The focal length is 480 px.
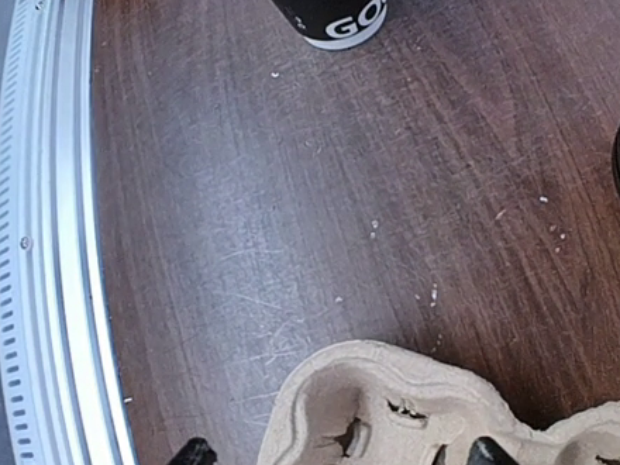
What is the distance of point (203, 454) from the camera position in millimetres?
90

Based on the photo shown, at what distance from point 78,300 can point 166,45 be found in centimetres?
20.2

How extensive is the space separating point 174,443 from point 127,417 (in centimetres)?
3.8

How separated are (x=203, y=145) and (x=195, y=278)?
86 millimetres

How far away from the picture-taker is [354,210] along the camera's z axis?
0.26m

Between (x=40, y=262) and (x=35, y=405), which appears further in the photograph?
(x=40, y=262)

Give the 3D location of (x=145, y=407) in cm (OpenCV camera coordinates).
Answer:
(-10.3, 11.0, 27.5)

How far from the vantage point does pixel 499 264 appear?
0.746ft

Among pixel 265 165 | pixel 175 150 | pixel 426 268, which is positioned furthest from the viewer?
pixel 175 150

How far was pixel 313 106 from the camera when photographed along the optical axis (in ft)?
0.93

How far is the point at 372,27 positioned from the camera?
0.27 metres

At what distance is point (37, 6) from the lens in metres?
0.43

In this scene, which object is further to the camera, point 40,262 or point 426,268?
point 40,262

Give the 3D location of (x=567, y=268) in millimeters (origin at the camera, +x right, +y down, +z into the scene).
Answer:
(128, 19, 215)

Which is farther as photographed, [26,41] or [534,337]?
[26,41]

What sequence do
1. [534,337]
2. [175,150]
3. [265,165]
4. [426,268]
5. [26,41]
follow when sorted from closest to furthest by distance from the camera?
[534,337]
[426,268]
[265,165]
[175,150]
[26,41]

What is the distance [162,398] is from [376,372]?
0.15m

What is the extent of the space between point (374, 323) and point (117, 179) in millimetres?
207

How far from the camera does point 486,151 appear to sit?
24.2 centimetres

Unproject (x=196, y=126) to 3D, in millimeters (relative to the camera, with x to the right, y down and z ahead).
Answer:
(-77, -71, 310)

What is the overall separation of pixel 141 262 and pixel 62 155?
13.2 cm

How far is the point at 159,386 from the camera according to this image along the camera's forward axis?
275 millimetres

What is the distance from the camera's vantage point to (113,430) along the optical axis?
0.914ft
